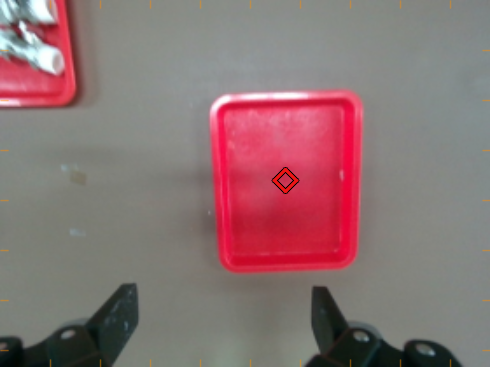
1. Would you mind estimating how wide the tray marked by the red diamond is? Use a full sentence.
The real width of the tray marked by the red diamond is roughly 26.3 centimeters.
